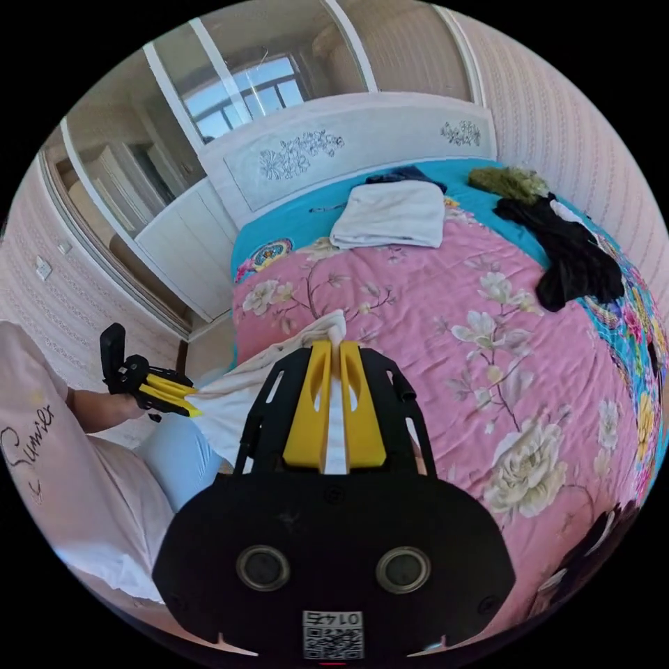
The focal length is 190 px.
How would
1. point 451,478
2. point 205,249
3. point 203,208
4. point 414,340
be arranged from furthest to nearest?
point 205,249, point 203,208, point 414,340, point 451,478

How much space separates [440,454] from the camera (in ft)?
0.764

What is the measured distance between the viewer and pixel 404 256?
424 mm

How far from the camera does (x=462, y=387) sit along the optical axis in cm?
26.9

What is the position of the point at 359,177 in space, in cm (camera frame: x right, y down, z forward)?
(11.8, -80.3, 75.5)

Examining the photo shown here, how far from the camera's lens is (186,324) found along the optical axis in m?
1.437

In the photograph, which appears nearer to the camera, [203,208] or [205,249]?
[203,208]

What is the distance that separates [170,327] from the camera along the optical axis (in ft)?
4.058

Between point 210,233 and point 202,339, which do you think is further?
point 202,339

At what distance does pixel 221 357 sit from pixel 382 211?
135.4 cm

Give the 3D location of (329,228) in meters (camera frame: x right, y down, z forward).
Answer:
(-0.020, -0.380, 0.597)

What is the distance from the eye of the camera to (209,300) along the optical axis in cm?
126.1

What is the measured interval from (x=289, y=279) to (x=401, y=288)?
27.8 cm

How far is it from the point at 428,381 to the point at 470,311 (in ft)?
0.546

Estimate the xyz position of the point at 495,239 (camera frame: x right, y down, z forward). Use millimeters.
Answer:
(446, -285, 391)

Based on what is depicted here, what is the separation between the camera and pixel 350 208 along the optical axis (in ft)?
1.709

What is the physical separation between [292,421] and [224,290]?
4.871 ft

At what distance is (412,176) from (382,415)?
897mm

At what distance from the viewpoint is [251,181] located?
26.45 inches

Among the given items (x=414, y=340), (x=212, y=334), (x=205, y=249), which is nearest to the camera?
(x=414, y=340)

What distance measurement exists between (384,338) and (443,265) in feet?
0.770

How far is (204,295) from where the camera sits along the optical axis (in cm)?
121.3

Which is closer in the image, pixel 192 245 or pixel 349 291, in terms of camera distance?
pixel 349 291
